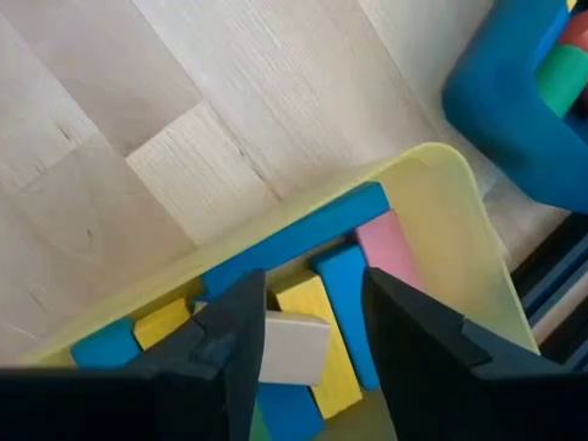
Input: how far forward must the claw go to be level with the pale block located at (294, 349)
(in cm)
Output: That'd be 5.2 cm.
Input: left or right to line up w/ the yellow tray located at (428, 165)?
Output: Easy: right.
Input: How much do the fingers need to go left or right to get in line with the pale block located at (294, 349), in cm?
Output: I'd say 0.4 cm left.
Input: wrist cam: the pale block located at (294, 349) above or below the jaws' center line, how far
(in cm)
Output: 6.4 cm down in the tool frame.
